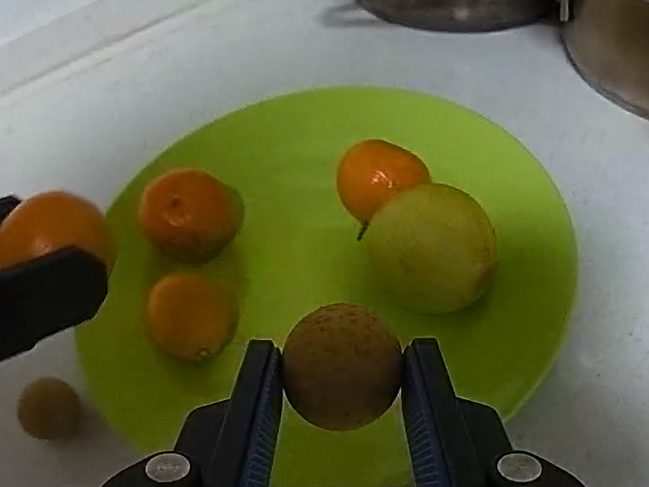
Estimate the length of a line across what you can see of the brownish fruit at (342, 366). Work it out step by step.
Real span ~ 2.6 cm
Endpoints: (342, 303), (342, 432)
Span in pixels = 432 - 303 = 129 px
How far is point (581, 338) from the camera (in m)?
0.218
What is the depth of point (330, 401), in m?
0.107
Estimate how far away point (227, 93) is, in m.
0.378
